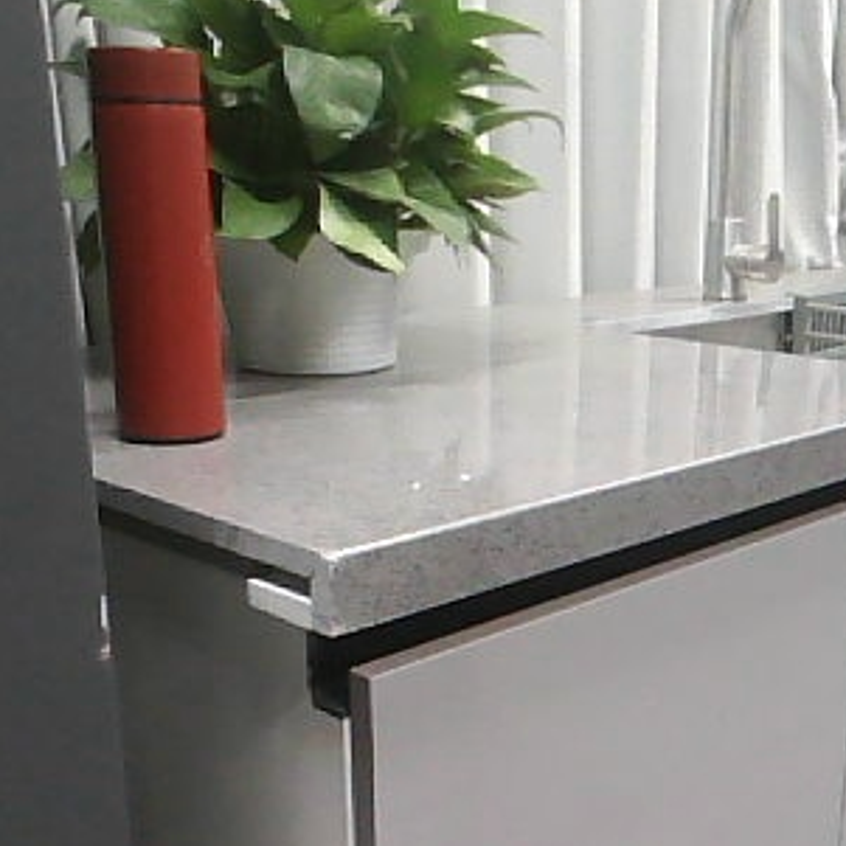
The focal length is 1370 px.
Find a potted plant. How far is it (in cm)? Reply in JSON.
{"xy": [319, 164], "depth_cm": 100.9}
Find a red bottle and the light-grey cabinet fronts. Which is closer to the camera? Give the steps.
Red bottle: at (158, 243), depth ≈ 83.1 cm
Light-grey cabinet fronts: at (799, 782), depth ≈ 102.7 cm
Depths: 83.1 < 102.7
Closer to the camera: red bottle
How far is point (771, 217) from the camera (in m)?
1.718
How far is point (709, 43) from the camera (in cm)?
169.6
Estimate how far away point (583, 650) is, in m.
0.803
